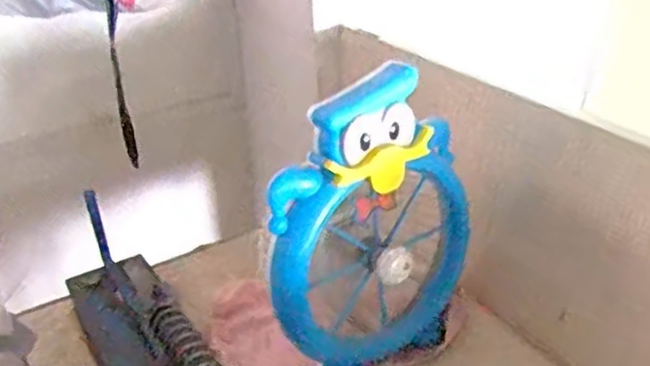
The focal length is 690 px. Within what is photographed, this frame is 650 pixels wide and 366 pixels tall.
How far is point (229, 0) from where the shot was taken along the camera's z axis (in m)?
1.232

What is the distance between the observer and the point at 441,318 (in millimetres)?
763

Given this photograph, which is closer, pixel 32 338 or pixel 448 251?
pixel 32 338

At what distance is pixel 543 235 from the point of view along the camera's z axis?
717mm

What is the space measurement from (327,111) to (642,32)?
1.741 meters

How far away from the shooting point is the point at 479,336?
2.495ft

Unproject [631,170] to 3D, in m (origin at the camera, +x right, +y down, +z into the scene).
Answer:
(0.259, -0.009, 0.600)

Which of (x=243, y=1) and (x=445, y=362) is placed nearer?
(x=445, y=362)

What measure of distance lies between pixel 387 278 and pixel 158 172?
810 millimetres

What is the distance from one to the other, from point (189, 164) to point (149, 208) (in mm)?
134

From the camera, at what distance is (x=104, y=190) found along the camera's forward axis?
1.266 metres

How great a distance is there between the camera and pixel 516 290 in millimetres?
761

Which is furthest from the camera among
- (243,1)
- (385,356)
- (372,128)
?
(243,1)

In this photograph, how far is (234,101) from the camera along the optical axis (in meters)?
1.379

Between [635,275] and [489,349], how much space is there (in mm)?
178

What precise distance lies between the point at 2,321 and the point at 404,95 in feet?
1.395

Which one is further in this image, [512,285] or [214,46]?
[214,46]

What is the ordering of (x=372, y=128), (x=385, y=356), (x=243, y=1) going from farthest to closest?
(x=243, y=1)
(x=385, y=356)
(x=372, y=128)

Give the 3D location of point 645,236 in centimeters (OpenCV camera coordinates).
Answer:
(28.0, 4.8, 61.6)

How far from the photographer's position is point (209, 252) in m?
0.962

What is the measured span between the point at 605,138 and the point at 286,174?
275 millimetres

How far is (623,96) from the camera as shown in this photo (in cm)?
216.5

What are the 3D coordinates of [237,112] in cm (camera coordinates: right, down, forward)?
(-17.8, -13.8, 139.8)
